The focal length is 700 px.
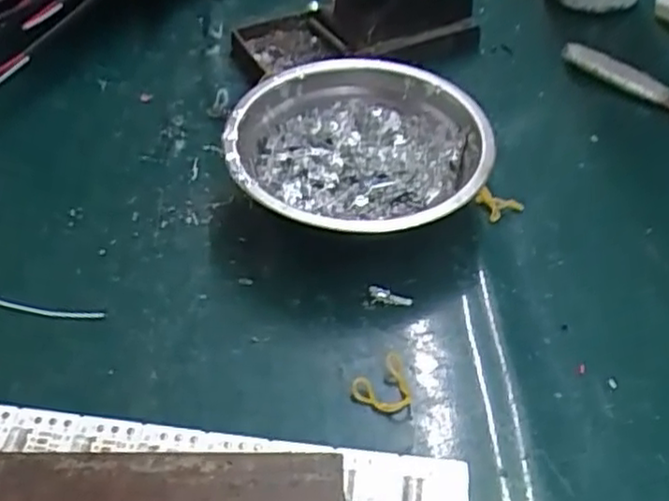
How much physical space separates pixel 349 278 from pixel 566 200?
0.411 feet

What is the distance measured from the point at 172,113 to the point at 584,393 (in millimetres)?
280

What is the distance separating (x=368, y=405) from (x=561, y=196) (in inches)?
6.29

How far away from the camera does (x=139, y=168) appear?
0.392m

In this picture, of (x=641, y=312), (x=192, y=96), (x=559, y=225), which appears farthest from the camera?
(x=192, y=96)

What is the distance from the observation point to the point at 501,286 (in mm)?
327

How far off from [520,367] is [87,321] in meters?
0.193

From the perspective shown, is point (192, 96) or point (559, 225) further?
point (192, 96)

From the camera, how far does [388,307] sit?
0.319 meters

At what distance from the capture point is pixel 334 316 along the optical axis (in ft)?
1.039

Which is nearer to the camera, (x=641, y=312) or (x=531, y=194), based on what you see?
(x=641, y=312)

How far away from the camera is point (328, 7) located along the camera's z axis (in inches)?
18.22

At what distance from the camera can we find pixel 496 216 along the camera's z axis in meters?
0.354

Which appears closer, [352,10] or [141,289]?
[141,289]

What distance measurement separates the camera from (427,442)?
10.92 inches

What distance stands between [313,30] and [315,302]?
22.3 cm

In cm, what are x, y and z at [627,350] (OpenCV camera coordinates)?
(12.7, 4.3, 30.3)

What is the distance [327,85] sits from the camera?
38.7 cm

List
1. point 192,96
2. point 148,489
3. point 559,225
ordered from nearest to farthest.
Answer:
point 148,489 < point 559,225 < point 192,96

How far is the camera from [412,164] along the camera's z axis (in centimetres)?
36.8

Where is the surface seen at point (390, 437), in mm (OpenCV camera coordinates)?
(22, 75, 279)

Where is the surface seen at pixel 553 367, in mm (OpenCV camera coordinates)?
(93, 50, 299)

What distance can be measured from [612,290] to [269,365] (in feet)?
0.532
